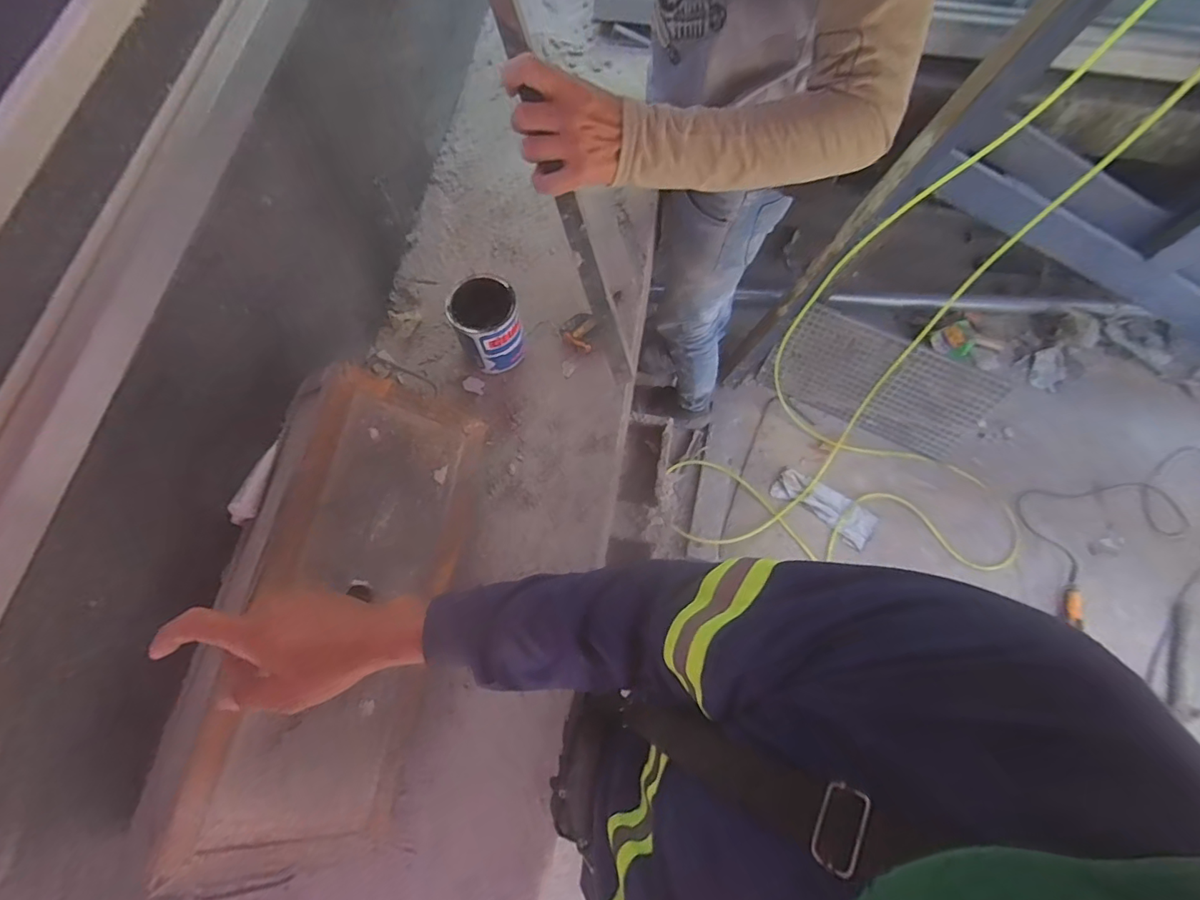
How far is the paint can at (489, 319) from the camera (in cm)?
80.4
